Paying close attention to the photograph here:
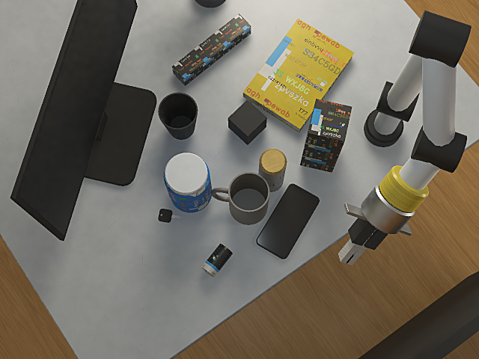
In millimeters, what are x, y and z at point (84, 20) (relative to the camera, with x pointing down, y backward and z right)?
(-268, -1245, -261)

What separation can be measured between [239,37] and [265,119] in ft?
0.691

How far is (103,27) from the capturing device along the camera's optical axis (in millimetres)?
1362

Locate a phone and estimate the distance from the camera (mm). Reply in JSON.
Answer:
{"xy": [287, 221], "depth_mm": 1513}

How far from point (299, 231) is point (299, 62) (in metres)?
0.369

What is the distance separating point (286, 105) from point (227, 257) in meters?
0.348

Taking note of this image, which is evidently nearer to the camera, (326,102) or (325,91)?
(326,102)

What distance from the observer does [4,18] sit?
65.04 inches

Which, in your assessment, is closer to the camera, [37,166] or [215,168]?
[37,166]

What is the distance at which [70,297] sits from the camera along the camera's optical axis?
1479mm

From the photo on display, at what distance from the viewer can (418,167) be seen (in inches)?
44.47

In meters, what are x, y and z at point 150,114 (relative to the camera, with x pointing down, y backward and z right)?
(-0.138, -1.576, -0.191)

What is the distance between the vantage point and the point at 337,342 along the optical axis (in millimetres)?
2312

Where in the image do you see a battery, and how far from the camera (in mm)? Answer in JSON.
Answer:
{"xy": [217, 260], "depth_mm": 1466}

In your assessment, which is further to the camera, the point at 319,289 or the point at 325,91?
the point at 319,289

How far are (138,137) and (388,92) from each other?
1.726 feet

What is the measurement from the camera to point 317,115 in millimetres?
1371

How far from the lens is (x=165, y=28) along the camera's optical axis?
164.4cm

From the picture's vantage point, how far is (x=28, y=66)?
1619 millimetres
